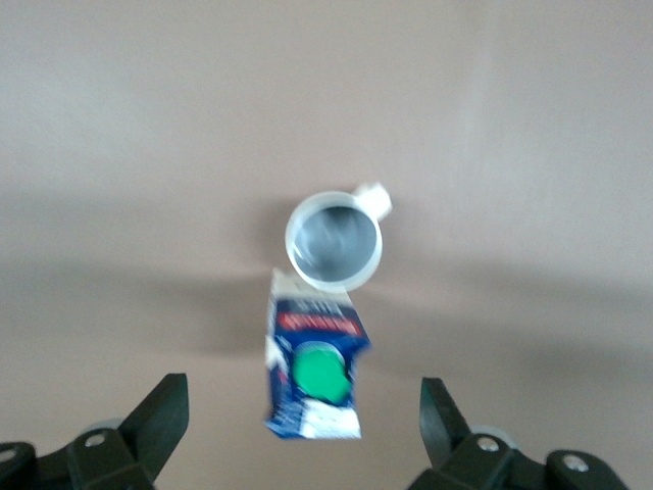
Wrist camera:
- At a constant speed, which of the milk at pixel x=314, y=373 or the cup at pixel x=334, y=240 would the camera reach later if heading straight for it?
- The cup
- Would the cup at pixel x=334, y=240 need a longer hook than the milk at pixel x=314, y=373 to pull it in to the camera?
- Yes
